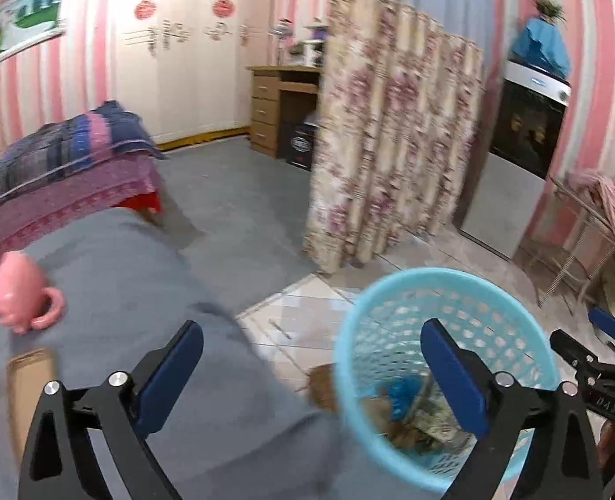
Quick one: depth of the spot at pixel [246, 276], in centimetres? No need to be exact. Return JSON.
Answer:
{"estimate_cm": 100}
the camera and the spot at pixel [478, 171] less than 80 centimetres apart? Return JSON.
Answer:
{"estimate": false}
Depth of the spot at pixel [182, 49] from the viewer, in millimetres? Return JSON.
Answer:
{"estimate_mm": 1717}
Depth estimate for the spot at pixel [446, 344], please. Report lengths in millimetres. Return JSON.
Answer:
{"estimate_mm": 85}
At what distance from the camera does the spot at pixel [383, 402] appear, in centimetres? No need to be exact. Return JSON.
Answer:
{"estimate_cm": 34}
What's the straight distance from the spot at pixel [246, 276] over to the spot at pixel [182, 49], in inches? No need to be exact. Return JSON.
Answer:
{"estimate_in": 86}
